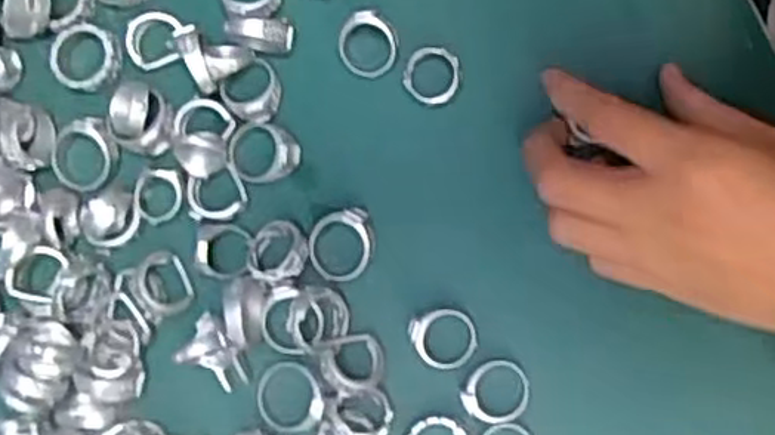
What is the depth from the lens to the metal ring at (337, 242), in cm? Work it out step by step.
Edge pixels: (341, 210), (341, 285)
Actual span across the view ~ 2.9 cm
Apparent span = 285 - 210 = 75 px
Focal length ~ 930 px
Distance from the camera = focal length * actual span / apparent span = 930 * 2.9 / 75 = 36.0 cm
